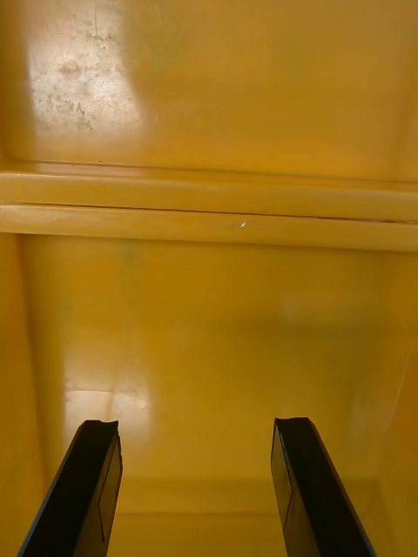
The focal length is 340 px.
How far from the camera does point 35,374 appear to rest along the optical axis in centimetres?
26.8

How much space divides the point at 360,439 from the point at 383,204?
8.89 inches

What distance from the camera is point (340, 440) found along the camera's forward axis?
29.7 cm

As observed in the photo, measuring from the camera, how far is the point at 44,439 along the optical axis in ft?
0.935

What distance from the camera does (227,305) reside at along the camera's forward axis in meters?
0.257

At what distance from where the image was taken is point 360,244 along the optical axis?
0.589ft

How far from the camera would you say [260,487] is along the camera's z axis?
12.19 inches

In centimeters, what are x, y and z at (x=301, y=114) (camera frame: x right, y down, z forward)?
(6.6, -10.1, 22.0)

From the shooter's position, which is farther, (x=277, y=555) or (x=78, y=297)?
(x=277, y=555)

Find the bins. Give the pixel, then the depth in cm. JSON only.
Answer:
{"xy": [210, 201], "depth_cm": 17.2}

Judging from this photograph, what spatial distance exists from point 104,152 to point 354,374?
25.5 centimetres

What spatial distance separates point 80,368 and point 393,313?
248 mm

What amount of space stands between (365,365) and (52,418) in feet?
0.855

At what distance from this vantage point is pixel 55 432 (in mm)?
286

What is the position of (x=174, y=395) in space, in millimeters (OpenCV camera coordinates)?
(-21, 102, 278)

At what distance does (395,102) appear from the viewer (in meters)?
0.219

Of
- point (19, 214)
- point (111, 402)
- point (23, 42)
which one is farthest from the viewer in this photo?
point (111, 402)

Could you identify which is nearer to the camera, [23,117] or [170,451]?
[23,117]
